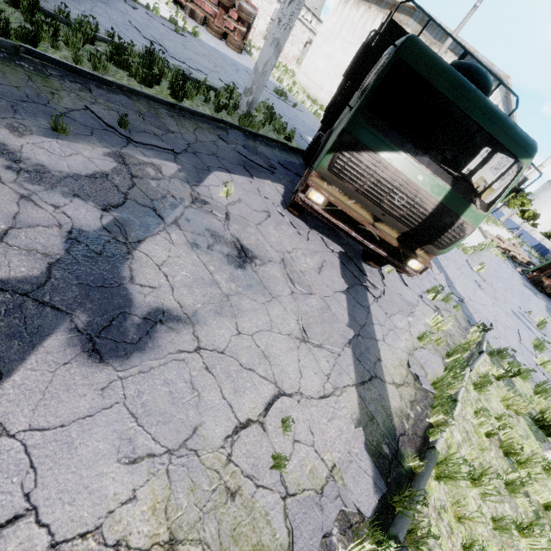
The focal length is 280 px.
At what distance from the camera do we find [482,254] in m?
19.1

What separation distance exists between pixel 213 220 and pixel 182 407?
313 centimetres

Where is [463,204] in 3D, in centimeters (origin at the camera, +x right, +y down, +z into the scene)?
(314, -119, 461)

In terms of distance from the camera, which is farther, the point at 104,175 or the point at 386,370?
the point at 386,370

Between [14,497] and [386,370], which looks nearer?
[14,497]

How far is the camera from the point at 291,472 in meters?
2.69

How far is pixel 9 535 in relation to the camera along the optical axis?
1.61 metres

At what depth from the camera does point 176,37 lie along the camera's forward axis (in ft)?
43.5

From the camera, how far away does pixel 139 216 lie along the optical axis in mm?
3910

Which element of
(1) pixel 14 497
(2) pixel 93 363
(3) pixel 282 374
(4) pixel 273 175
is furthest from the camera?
(4) pixel 273 175

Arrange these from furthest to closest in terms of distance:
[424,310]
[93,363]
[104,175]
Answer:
[424,310], [104,175], [93,363]

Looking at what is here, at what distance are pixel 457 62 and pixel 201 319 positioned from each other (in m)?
5.86

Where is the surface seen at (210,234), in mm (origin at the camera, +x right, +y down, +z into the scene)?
(-1062, -668, 4500)

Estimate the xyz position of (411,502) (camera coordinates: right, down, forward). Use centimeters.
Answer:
(149, 247, 300)

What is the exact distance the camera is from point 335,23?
2438 cm

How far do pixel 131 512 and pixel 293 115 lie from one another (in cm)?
1791

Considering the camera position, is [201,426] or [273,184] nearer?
[201,426]

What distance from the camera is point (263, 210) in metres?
6.07

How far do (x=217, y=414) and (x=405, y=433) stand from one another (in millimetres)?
2773

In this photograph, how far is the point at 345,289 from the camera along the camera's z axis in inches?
223

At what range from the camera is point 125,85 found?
6246 mm

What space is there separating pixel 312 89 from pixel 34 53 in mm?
26700

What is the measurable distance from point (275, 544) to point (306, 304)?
296 centimetres
